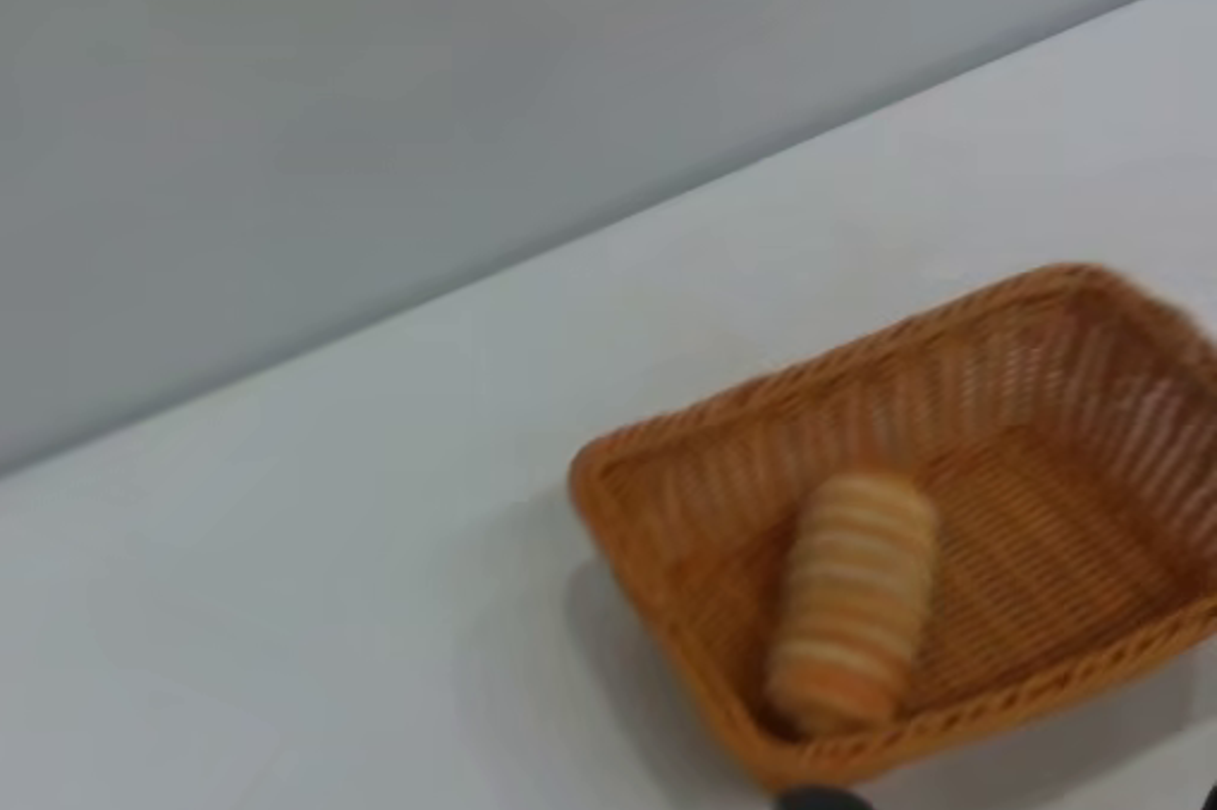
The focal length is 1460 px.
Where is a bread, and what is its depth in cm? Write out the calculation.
Location: (852, 598)
Endpoints: (779, 591), (930, 617)
Size in pixels = √((930 - 779)² + (617 - 591)²) = 153 px
Physical size ≈ 6.5 cm
Depth = focal length · physical size / size in pixels = 1460 · 6.5 / 153 = 62.0 cm
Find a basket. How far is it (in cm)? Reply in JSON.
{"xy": [1024, 424], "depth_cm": 73.7}
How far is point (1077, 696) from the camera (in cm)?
57.1
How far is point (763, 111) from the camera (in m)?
0.962
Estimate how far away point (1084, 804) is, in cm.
62.2
